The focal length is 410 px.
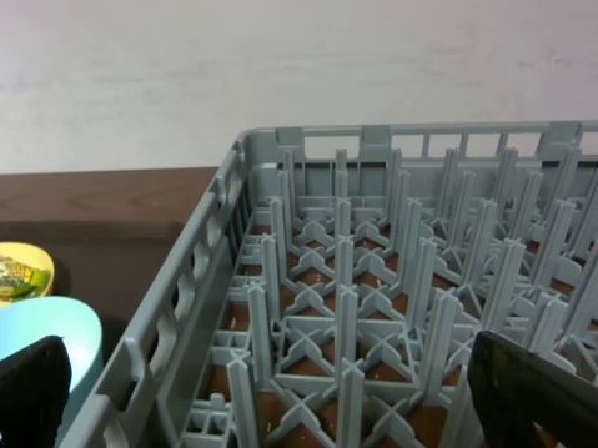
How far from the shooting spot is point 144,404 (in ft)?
0.654

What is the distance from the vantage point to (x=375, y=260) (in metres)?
0.382

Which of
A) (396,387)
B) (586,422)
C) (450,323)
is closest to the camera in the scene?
(586,422)

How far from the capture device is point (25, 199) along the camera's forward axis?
0.541 meters

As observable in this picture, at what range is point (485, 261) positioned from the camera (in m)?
0.347

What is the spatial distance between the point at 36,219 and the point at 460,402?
518 millimetres

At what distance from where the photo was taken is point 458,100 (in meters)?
0.571

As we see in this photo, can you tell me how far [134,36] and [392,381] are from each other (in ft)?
1.694

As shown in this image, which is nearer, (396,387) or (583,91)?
(396,387)

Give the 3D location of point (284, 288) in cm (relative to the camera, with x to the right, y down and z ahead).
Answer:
(-1.4, 5.9, 36.7)

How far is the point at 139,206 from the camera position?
1.684 ft

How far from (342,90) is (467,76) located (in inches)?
6.44

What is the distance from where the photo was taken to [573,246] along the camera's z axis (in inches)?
15.96

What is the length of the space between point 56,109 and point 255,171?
345 mm

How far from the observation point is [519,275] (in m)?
0.366

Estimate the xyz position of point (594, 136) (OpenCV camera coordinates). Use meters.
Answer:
(0.326, -0.097, 0.478)

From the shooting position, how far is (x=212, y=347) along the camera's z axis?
0.298m

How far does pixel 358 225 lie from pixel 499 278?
184mm

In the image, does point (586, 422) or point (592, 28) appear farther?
point (592, 28)

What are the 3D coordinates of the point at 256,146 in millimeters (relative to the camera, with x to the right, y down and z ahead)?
(-49, -88, 458)

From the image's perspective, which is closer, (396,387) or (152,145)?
(396,387)

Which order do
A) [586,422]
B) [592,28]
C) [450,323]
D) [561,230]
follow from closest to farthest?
[586,422]
[450,323]
[561,230]
[592,28]

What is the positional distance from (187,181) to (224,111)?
4.46 inches
